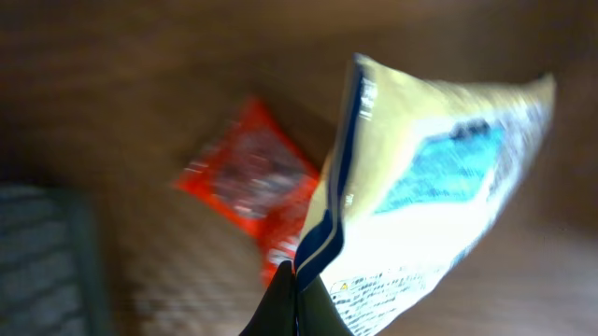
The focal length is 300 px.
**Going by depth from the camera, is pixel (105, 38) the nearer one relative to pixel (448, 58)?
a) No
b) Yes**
a

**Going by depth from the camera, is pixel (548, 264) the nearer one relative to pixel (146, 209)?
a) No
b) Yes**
b

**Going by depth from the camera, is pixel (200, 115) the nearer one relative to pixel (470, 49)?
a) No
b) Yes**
a

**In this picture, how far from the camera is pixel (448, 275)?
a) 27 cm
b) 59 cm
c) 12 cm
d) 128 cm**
a

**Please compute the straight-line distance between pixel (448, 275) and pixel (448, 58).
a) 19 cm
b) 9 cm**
a

